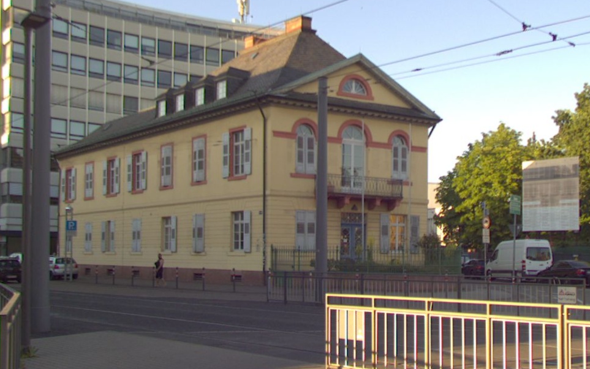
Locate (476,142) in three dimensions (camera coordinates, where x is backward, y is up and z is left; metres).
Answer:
(-75.10, 5.04, -22.46)

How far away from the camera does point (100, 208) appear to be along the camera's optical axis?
4313 cm

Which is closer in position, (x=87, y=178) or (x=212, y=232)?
(x=212, y=232)

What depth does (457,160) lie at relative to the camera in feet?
249

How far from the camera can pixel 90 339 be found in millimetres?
10117

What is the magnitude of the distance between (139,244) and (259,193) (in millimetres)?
12135

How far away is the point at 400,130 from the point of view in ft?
108

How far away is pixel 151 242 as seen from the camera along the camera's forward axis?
37.6 meters

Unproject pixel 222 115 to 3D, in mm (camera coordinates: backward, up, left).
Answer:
(-32497, 3445, 3740)

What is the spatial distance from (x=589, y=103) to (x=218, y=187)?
133 ft

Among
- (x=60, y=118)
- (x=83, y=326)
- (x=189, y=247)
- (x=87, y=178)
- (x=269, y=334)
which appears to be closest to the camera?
(x=269, y=334)

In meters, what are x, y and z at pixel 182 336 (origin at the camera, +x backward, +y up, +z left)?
(-11.12, -2.69, 2.06)

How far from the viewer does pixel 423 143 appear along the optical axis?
33.6m

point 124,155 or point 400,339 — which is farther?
point 124,155

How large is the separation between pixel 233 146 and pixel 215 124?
6.36 feet

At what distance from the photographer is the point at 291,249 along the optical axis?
97.3ft

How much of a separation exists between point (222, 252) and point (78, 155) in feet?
63.9

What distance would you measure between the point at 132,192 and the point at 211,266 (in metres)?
9.93

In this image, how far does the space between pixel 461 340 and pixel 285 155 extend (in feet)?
66.9

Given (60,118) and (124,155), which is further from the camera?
(60,118)

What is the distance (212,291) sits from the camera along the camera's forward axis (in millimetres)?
27359

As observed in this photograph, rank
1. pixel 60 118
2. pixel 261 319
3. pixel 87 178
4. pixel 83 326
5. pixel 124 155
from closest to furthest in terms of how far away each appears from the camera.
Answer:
pixel 83 326
pixel 261 319
pixel 124 155
pixel 87 178
pixel 60 118

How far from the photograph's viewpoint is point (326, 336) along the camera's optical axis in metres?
11.0
